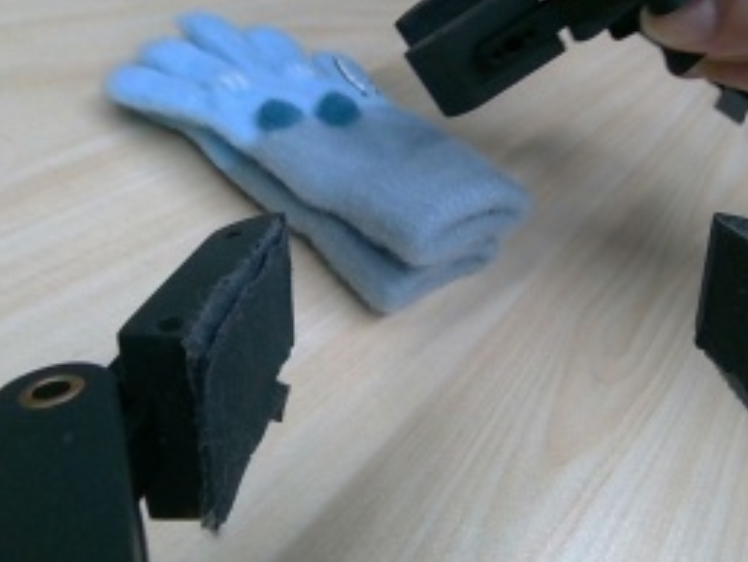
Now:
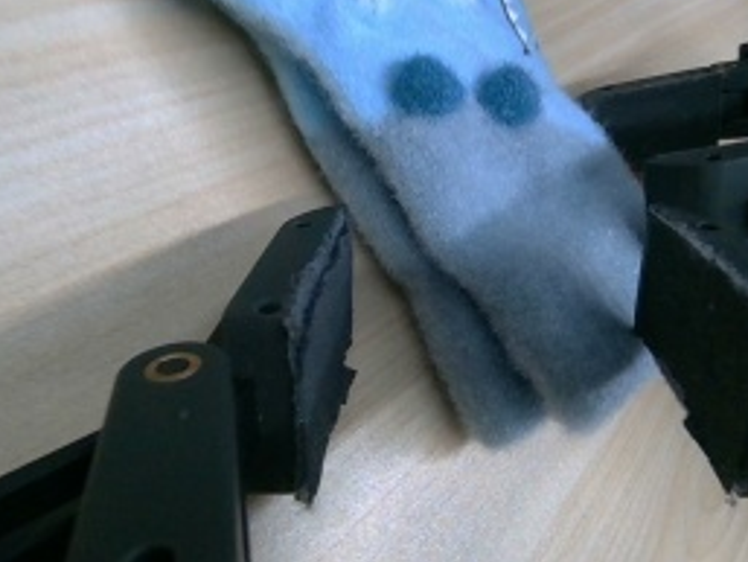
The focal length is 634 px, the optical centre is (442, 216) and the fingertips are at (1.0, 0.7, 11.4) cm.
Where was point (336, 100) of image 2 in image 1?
[227, 138]
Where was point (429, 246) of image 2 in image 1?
[300, 195]
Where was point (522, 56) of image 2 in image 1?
[354, 89]
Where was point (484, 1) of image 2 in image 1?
[325, 73]
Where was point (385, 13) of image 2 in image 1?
[246, 88]
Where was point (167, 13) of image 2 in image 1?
[135, 133]
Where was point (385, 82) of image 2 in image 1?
[252, 119]
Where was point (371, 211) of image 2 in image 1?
[275, 200]
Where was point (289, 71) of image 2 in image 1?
[204, 137]
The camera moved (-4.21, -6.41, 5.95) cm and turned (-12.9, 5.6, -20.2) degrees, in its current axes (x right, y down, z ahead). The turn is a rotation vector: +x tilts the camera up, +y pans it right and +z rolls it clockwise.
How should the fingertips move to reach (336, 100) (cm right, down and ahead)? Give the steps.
In image 1: (227, 138)
Lens distortion: small
Without the rotation = (227, 138) rotated by (12.9, -5.6, 20.2) degrees = (210, -108)
Shift in y = -108 - 100 = -208 px
Pixels from centre = -108 - 216 = -324 px
Depth = (focal length * move down - pixels from centre * move ahead) / shift = (634 * (-6.41) - (-324) * 5.95) / (-208) = (-4063.94 - (-1927.8)) / (-208) = -2136.14 / (-208) = 10.3 cm
Right of the camera = (x - centre x) * depth / focal length = (336 - 442) * 10.3 / 634 = -1.7 cm
Down from the camera = (y - centre y) * depth / focal length = (100 - 216) * 10.3 / 634 = -1.9 cm
Offset = (right, down, depth) - fingertips = (-1.7, -1.9, 10.3) - (1.0, 0.7, 11.4) = (-2.7, -2.6, -1.1) cm
Is that point where the fingertips would close? no
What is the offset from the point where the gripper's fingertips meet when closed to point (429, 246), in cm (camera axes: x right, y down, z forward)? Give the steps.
In image 1: (300, 195)
Lens distortion: small
Without the rotation = (300, 195) rotated by (12.9, -5.6, 20.2) degrees = (270, -15)
Shift in y = -15 - 246 = -261 px
Pixels from centre = -15 - 216 = -231 px
Depth = (focal length * move down - pixels from centre * move ahead) / shift = (634 * (-6.41) - (-231) * 5.95) / (-261) = (-4063.94 - (-1374.45)) / (-261) = -2689.49 / (-261) = 10.3 cm
Right of the camera = (x - centre x) * depth / focal length = (429 - 442) * 10.3 / 634 = -0.2 cm
Down from the camera = (y - centre y) * depth / focal length = (246 - 216) * 10.3 / 634 = 0.5 cm
Offset = (right, down, depth) - fingertips = (-0.2, 0.5, 10.3) - (1.0, 0.7, 11.4) = (-1.2, -0.2, -1.1) cm
Is that point where the fingertips would close? yes
